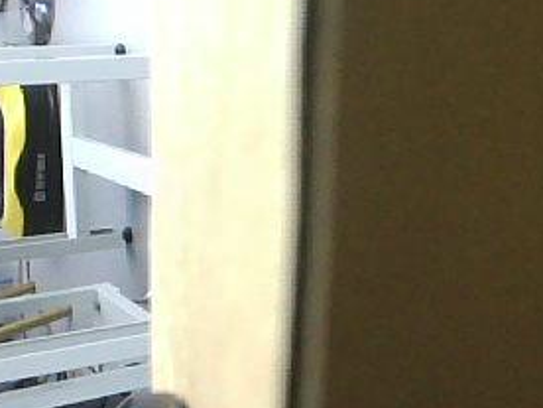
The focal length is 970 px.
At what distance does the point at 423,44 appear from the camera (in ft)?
0.262

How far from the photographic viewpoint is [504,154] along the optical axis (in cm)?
8.4

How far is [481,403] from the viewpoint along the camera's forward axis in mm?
89

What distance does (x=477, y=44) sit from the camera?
0.266 feet

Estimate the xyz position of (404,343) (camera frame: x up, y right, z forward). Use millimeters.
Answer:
(-12, 11, 86)

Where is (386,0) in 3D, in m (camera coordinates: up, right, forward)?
(0.016, 0.009, 0.078)

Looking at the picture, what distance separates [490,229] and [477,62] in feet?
0.048

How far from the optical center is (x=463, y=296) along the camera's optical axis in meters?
0.086

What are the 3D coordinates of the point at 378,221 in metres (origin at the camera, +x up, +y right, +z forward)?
(-0.001, 0.009, 0.082)

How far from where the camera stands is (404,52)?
7.9cm

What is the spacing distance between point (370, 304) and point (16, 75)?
4.781ft

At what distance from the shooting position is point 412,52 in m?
0.080

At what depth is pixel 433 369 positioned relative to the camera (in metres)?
0.087

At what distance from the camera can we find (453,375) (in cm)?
8.8
